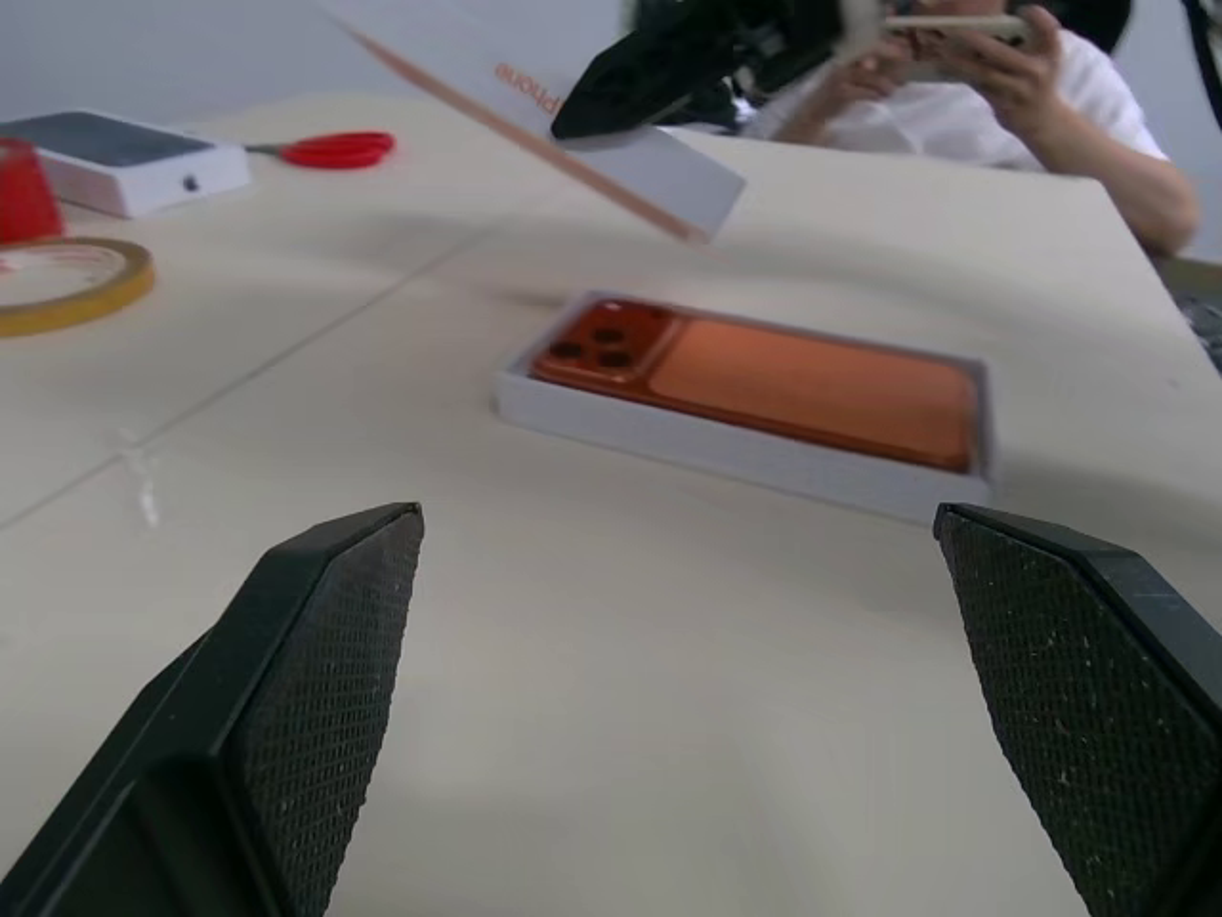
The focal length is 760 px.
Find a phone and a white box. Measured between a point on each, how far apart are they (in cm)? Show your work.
Phone: pixel (850, 396), depth ≈ 26.7 cm
White box: pixel (881, 486), depth ≈ 24.1 cm
Difference across the image ≈ 3.1 cm
Depth difference = 26.7 − 24.1 = 2.6 cm
Straight-line distance = √(difference across the image² + depth difference²) = √(3.1² + 2.6²) = 4.0 cm
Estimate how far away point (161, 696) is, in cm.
6.0
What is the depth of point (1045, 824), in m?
0.078
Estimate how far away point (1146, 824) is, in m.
0.063
